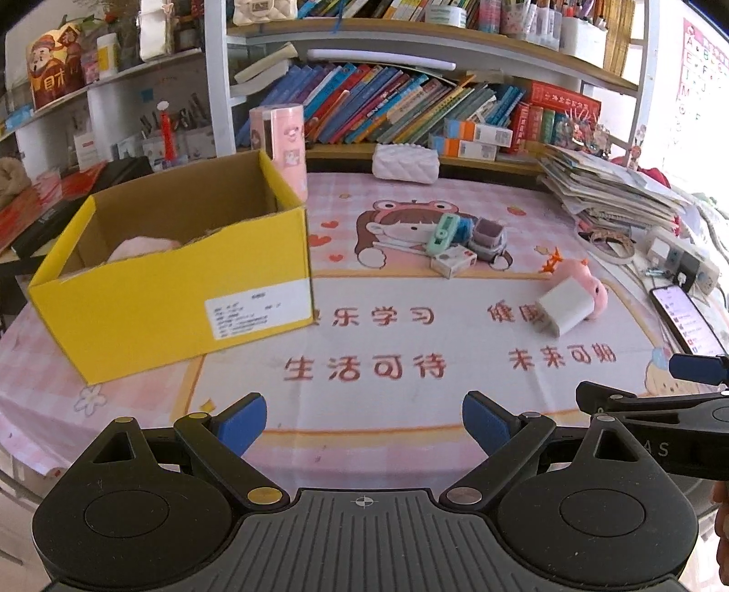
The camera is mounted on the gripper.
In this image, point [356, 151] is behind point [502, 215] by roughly 5 inches.
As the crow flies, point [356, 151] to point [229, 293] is 20 inches.
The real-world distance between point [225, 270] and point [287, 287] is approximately 2 inches.
